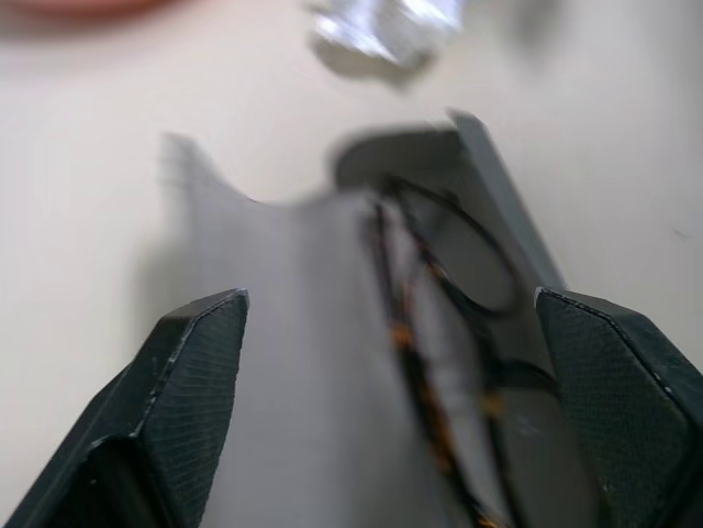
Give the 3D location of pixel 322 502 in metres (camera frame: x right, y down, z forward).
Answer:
(-0.008, 0.064, 0.117)

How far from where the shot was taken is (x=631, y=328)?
71 mm

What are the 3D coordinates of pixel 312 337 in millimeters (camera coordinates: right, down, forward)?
(-13, 22, 139)

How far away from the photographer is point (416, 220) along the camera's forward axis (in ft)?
0.518

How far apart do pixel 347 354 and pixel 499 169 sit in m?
0.088

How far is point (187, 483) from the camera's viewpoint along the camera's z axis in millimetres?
67

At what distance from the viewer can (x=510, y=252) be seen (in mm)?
146

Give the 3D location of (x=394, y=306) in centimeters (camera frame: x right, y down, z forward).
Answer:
(1.4, 1.3, 14.4)

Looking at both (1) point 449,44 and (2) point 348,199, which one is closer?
(2) point 348,199

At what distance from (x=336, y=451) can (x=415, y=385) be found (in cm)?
3.1

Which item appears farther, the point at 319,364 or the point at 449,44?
the point at 449,44

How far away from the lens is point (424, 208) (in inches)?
6.30

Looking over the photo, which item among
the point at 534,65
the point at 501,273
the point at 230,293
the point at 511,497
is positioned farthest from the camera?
the point at 534,65

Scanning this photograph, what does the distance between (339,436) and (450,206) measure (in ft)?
0.292

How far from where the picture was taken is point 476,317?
0.465 feet

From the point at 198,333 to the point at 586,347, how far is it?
7.1 cm

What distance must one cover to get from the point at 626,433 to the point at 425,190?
111mm

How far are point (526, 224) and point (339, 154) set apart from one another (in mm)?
76

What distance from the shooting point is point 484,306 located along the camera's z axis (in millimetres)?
143

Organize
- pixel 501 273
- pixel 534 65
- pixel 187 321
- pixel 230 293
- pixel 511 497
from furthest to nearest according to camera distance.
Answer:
pixel 534 65 > pixel 501 273 > pixel 511 497 > pixel 230 293 > pixel 187 321

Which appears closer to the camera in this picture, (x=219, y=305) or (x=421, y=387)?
(x=219, y=305)

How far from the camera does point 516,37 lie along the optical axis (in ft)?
0.659

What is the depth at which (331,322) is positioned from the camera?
0.141 m
